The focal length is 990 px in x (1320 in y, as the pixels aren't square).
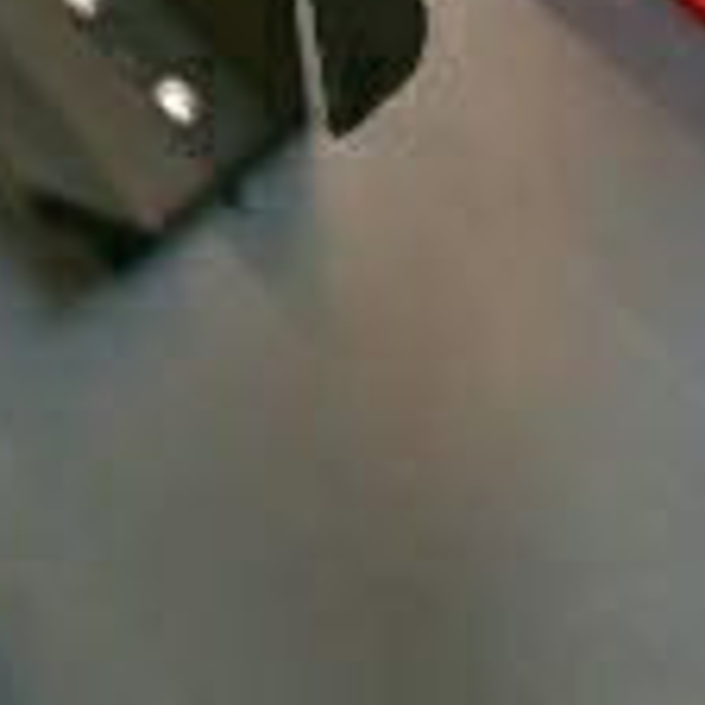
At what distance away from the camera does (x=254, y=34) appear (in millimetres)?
298

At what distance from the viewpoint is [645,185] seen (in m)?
0.29

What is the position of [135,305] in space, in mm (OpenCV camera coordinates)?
(-59, -9, 283)

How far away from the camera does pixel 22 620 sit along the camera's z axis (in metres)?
0.24

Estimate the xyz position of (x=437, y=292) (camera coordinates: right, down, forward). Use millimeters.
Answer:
(24, -12, 277)

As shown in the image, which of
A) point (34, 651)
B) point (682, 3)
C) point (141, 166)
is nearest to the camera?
point (34, 651)

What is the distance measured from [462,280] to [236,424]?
70 mm

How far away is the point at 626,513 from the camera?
0.24 m

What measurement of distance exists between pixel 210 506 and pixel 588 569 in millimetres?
94

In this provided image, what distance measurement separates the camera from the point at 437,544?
0.24 metres

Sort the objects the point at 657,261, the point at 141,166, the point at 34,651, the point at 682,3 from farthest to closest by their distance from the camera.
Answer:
the point at 682,3 > the point at 141,166 > the point at 657,261 > the point at 34,651

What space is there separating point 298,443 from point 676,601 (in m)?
0.10

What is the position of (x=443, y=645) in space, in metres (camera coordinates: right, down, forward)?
(0.021, 0.052, 0.227)

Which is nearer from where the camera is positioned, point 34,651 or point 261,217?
point 34,651

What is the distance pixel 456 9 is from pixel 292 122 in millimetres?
69

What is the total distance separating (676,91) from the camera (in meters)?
0.31

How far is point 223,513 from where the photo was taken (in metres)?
0.25

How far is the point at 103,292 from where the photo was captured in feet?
0.94

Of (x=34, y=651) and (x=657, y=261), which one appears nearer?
(x=34, y=651)

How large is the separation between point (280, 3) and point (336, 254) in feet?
0.17

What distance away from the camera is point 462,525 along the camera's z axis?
242 mm
